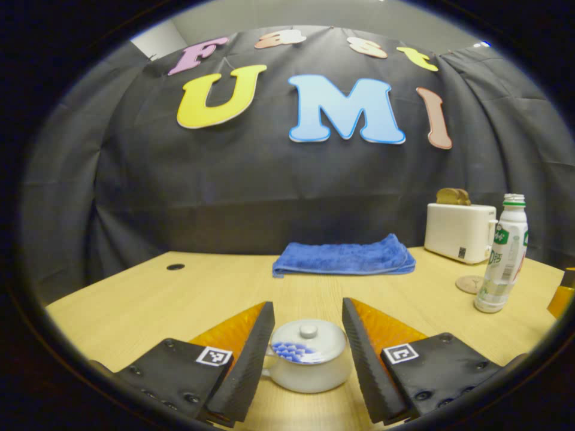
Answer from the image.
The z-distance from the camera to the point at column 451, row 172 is 49.1 cm.
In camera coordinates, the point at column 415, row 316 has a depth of 20.7 cm.
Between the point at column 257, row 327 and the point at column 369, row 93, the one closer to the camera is the point at column 257, row 327.
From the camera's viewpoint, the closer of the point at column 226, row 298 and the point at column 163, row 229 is the point at column 226, row 298.
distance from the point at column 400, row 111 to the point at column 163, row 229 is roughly 97.9 cm
